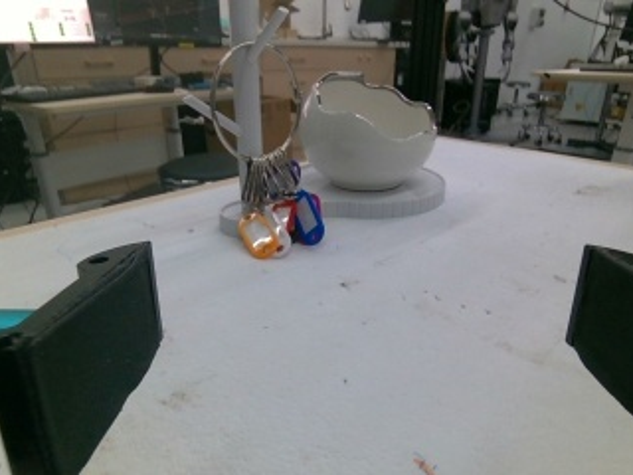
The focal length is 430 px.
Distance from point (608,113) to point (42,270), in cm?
That's roughly 343.8 cm.
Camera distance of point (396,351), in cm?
Close to 22.0 cm.
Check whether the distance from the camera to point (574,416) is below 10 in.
Yes
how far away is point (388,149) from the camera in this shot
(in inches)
Close to 15.0 in.
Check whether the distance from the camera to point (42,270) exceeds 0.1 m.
Yes
